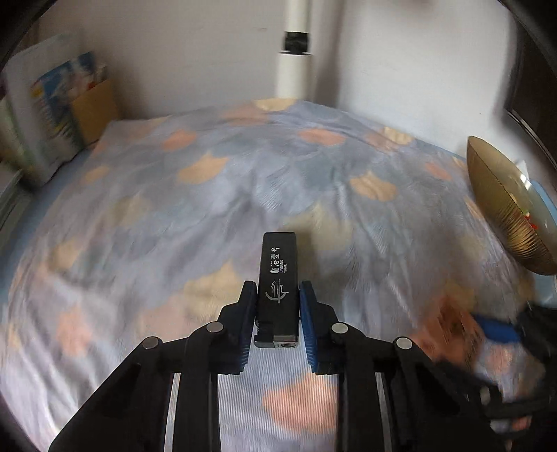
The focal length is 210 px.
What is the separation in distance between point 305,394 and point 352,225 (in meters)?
0.139

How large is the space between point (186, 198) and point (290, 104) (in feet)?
0.556

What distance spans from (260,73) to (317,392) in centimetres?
39.2

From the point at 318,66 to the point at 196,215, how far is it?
0.290 metres

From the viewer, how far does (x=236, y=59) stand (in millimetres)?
253

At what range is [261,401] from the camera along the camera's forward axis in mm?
97

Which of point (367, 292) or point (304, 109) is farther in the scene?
point (304, 109)

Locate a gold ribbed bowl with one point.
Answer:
[504,208]

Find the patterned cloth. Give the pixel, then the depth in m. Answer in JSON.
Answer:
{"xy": [209, 215], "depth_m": 0.177}

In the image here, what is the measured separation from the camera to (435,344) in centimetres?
11.2

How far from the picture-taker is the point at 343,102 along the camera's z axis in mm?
298

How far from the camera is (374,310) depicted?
5.24 inches

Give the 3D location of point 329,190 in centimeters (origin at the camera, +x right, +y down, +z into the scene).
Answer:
(5.2, -4.1, 20.1)

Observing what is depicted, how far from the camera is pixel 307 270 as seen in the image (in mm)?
152

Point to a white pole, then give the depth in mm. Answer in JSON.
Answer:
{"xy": [295, 69], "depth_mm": 200}

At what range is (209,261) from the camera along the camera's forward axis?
0.152 metres

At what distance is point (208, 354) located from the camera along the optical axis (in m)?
0.062

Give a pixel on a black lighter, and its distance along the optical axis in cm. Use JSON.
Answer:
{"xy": [278, 264], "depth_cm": 13.6}

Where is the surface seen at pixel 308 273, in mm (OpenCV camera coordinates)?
(24, 29, 150)

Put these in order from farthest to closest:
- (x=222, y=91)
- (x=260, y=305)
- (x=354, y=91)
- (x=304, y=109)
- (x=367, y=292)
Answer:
(x=222, y=91), (x=354, y=91), (x=304, y=109), (x=367, y=292), (x=260, y=305)

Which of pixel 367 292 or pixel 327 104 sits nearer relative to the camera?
pixel 367 292
